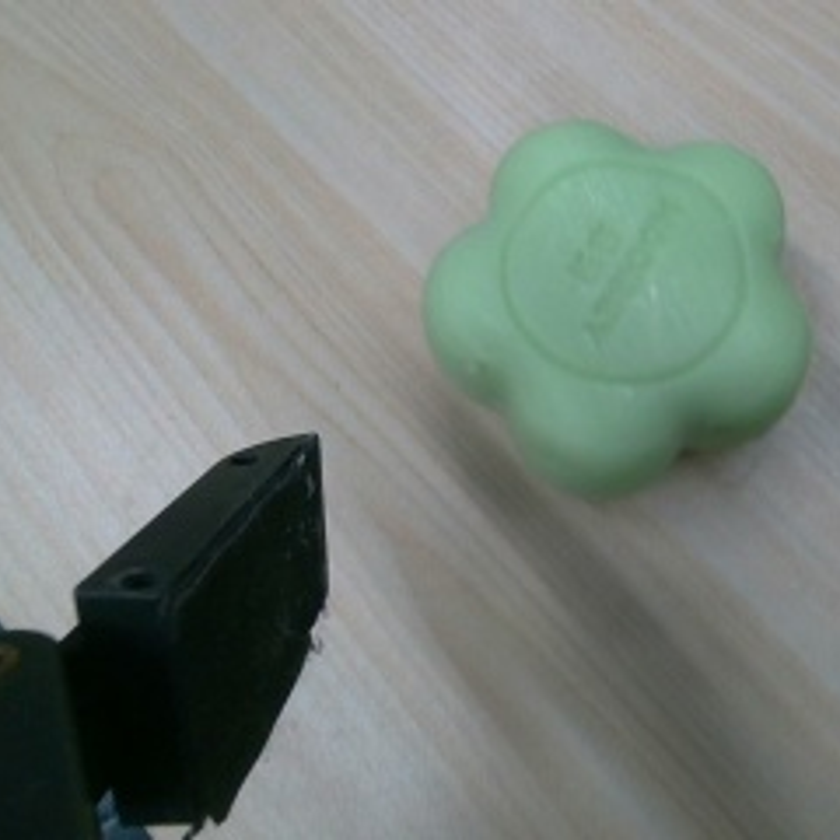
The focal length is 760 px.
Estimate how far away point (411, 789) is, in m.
0.137
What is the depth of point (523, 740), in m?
0.138
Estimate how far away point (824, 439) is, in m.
0.147
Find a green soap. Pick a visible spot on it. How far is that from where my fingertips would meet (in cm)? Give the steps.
Where the fingertips would meet: pixel (597, 478), depth ≈ 11.2 cm
Green soap: pixel (617, 327), depth ≈ 11.6 cm
Ahead = object depth - fingertip depth = 11.6 - 11.2 = 0.4 cm
Right of the fingertips ≈ 0.3 cm
Down from the fingertips ≈ -2.3 cm
Straight-line distance = √(ahead² + right² + down²) = √(0.4² + 0.3² + (-2.3)²) = 2.4 cm
